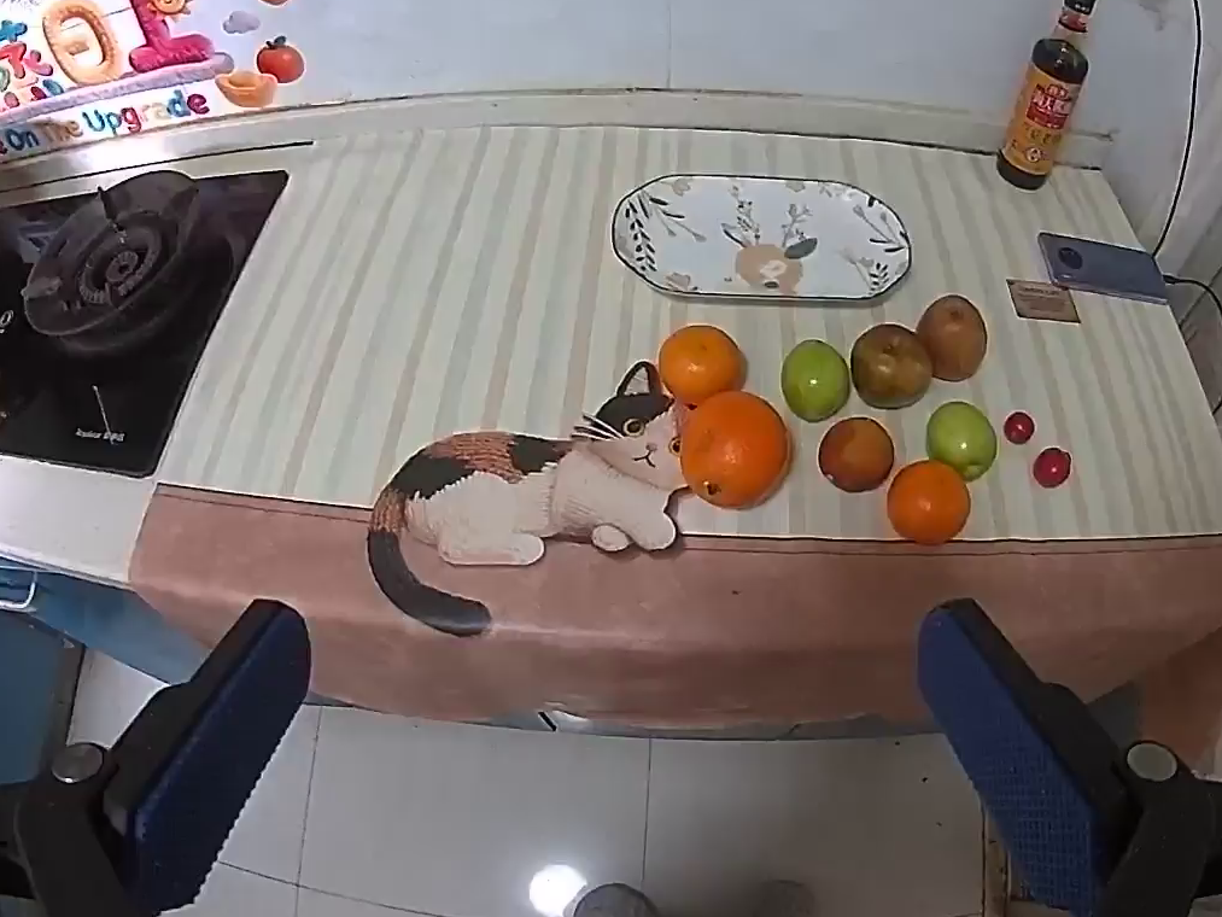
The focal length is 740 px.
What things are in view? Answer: In view are a gas stove, a patterned plate, assorted orange, green, brown and red fruits, a bottle, a phone-like device, a small brown card, a cat picture and two gripper fingers.
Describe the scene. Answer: A kitchen counter with a striped covering holds a group of fruits near an empty patterned plate. A gas stove is on the left, while a dark bottle and a phone-like device are on the right. Two blue-padded gripper fingers reach in from the bottom corners above a tiled floor.
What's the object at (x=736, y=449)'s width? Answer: 8.0 cm
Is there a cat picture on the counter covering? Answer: Yes, a calico cat is pictured.
